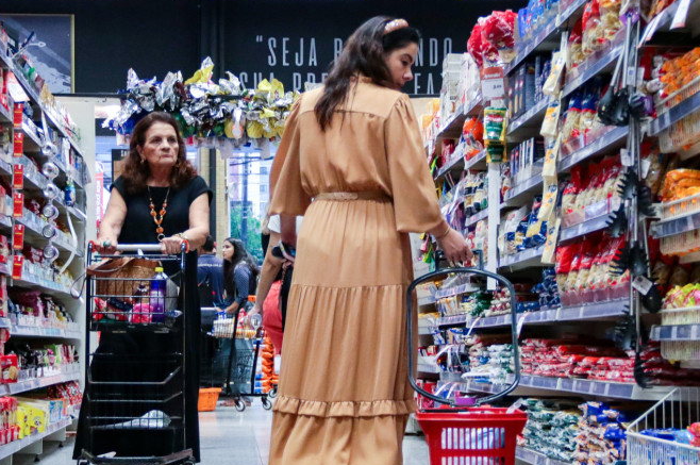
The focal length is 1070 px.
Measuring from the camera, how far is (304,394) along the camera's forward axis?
368 cm

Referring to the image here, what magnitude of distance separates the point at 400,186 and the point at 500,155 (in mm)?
1778

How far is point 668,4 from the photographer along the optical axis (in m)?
3.29

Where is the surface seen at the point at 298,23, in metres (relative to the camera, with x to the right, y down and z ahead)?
(-0.76, -3.08, 15.77)

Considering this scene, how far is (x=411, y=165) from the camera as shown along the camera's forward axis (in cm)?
365

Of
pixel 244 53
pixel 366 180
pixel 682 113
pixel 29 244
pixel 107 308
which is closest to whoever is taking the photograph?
pixel 682 113

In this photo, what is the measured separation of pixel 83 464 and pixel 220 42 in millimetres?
11526

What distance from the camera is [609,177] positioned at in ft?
12.5

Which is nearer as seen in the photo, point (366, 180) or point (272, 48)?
point (366, 180)

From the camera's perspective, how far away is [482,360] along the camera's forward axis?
5.45m

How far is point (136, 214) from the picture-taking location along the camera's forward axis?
5002mm

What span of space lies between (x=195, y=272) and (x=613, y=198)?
7.03 feet

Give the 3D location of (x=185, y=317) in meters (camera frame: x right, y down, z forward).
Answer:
(-0.74, 0.38, 4.76)

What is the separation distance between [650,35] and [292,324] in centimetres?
152

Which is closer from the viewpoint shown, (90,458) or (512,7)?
(90,458)

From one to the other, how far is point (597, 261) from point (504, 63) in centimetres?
173

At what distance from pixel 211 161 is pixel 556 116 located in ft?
36.1

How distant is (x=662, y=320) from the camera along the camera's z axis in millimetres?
3325

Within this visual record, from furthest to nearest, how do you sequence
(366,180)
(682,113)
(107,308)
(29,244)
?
(29,244) → (107,308) → (366,180) → (682,113)

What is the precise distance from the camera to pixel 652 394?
330cm

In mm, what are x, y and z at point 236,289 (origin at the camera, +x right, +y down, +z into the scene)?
(-1122, 569, 10508)

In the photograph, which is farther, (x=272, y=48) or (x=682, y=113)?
(x=272, y=48)

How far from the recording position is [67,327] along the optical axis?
7.27 metres
